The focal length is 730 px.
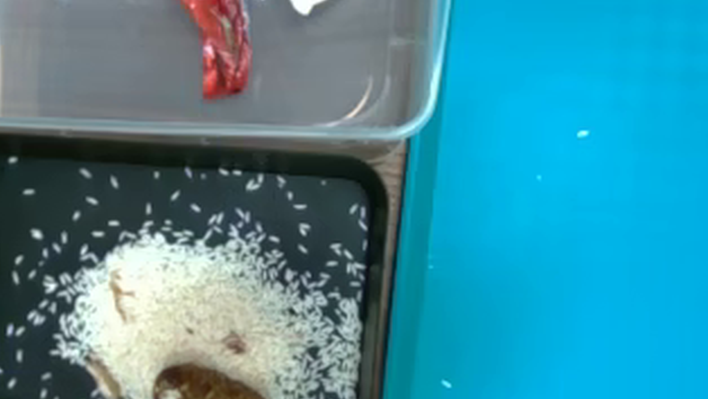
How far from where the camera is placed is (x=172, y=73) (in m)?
0.422

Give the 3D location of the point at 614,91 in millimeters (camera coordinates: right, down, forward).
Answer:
(140, -58, 415)

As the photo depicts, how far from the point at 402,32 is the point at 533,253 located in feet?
0.466

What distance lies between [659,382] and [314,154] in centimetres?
22.4

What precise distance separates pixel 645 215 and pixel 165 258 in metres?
0.268

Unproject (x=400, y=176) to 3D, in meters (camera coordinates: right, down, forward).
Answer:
(0.025, -0.012, 0.415)

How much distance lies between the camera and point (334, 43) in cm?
41.9

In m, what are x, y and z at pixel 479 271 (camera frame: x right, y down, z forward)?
(0.068, 0.040, 0.413)

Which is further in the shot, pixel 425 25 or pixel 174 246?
pixel 174 246

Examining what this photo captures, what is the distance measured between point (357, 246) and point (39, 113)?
20.4 centimetres

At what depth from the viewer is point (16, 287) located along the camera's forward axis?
0.422 metres

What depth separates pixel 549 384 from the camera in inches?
16.13

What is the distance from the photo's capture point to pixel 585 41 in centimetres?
41.6

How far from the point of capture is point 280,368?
41.4 centimetres

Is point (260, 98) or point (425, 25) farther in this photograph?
point (260, 98)

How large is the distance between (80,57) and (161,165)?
8.1 centimetres

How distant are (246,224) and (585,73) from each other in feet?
0.671

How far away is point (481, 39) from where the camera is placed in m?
0.419

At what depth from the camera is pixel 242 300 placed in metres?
0.416

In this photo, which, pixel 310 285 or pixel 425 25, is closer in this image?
pixel 425 25

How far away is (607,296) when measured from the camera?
41.1 centimetres
